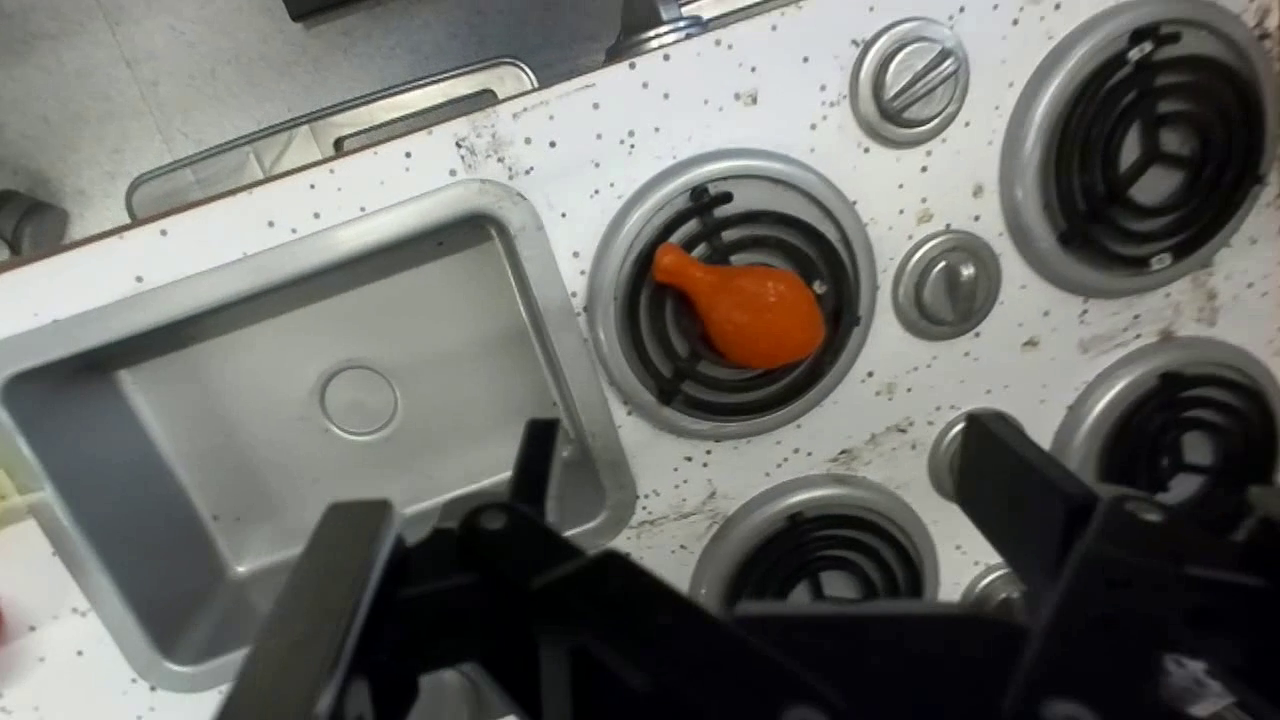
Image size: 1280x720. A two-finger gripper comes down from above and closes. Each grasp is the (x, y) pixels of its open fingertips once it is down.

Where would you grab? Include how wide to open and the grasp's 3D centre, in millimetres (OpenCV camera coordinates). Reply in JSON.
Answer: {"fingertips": [[525, 364], [607, 309]], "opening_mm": 44, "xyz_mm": [-32, -11, 323]}

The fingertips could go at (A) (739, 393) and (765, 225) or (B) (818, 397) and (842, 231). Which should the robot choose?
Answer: A

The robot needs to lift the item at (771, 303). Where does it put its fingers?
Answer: [[680, 341], [795, 238]]

